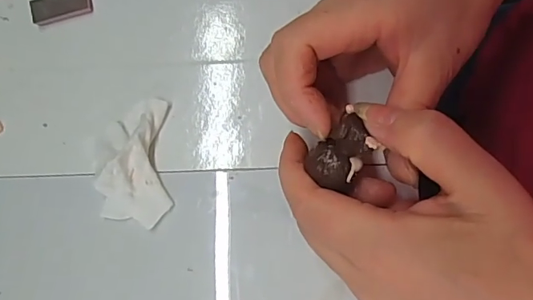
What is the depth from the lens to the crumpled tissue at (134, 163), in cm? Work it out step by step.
Opposite edges: (142, 101), (147, 229)
True span across the view ≈ 7.0 cm
Span in pixels = √((147 - 142)² + (229 - 101)²) = 128 px
Focal length ≈ 470 px
Depth = focal length · true span / span in pixels = 470 · 7.0 / 128 = 25.7 cm
